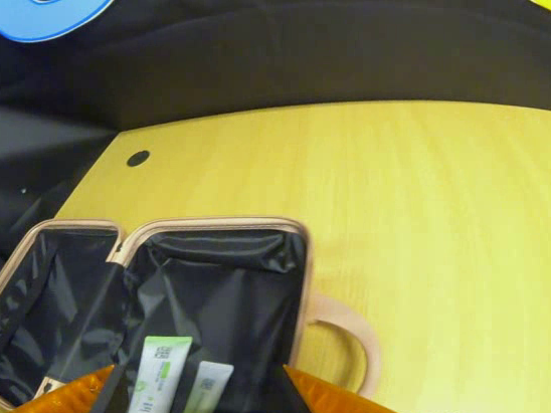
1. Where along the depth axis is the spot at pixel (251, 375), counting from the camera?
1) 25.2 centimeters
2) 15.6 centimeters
1
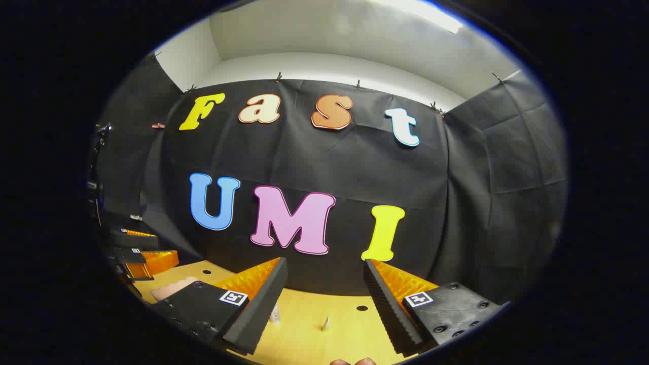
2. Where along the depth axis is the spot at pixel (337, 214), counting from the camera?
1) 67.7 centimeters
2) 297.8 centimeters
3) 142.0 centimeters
1
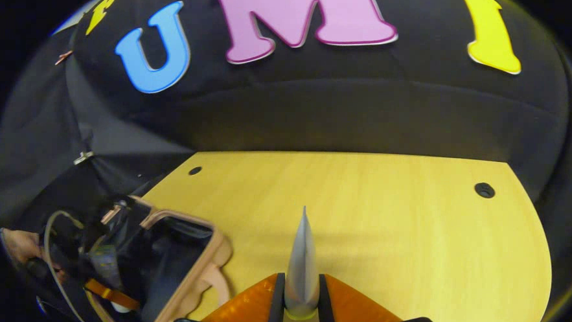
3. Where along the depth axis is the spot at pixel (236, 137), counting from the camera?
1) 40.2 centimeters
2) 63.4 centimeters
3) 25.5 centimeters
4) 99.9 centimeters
2
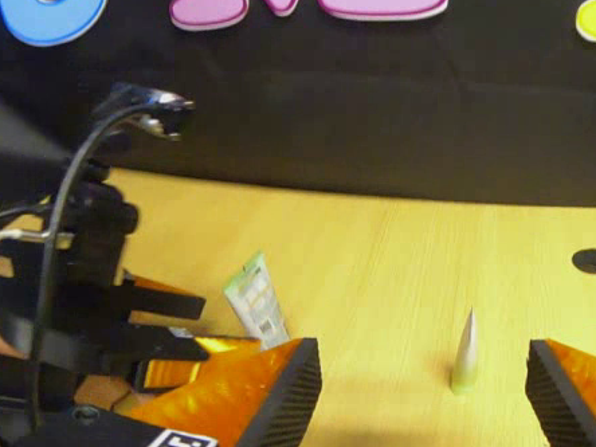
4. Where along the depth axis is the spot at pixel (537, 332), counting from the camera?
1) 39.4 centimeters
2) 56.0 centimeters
1
